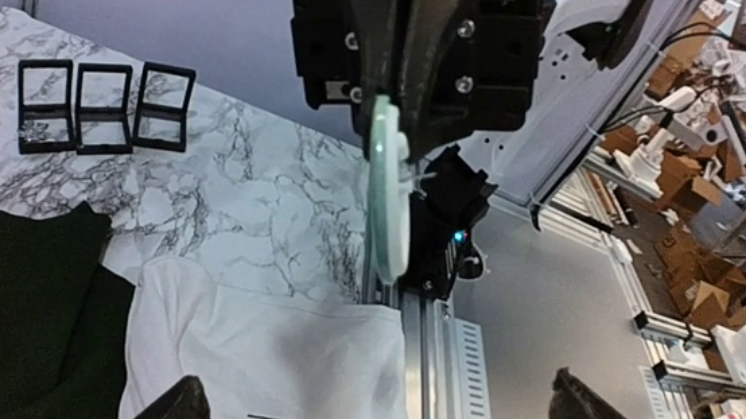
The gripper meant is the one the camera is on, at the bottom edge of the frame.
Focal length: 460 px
### How far in front of the tool tip does the garment @ <302, 377> sit along the gripper's pointing direction, ignoring sideways offset (mm)?
204

### side-to-side offset of the garment @ <302, 377> from fingertips
In mm, please. Count right as positive.
-68

